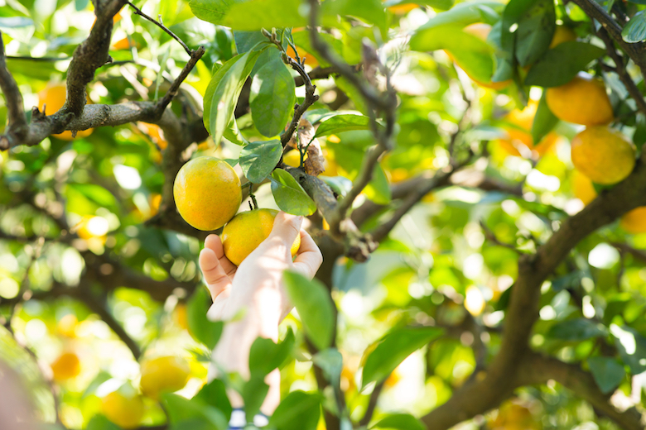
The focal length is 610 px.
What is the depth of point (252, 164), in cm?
48.7
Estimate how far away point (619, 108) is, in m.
0.738
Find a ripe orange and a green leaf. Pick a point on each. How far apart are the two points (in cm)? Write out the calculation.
Ripe orange: pixel (249, 234), depth ≈ 53.9 cm
Green leaf: pixel (226, 93), depth ≈ 46.4 cm
Difference across the image ≈ 11.1 cm
Depth difference = 53.9 − 46.4 = 7.5 cm
Straight-line distance = √(difference across the image² + depth difference²) = √(11.1² + 7.5²) = 13.4 cm
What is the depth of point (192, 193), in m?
0.527
